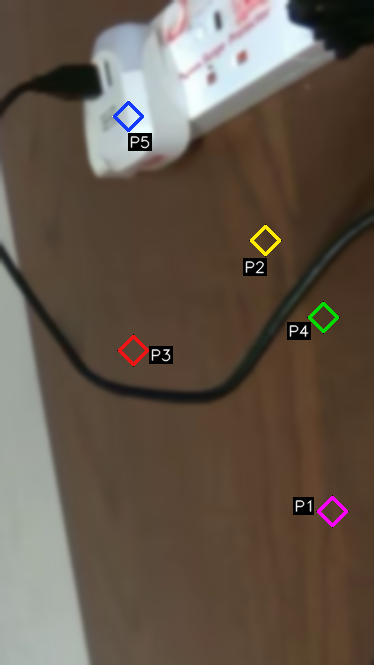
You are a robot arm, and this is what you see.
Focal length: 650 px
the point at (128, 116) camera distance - 334 mm
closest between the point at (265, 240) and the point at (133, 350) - the point at (265, 240)
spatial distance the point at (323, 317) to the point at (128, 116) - 141 mm
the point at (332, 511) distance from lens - 332 mm
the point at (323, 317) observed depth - 321 mm
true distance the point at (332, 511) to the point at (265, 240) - 144 mm
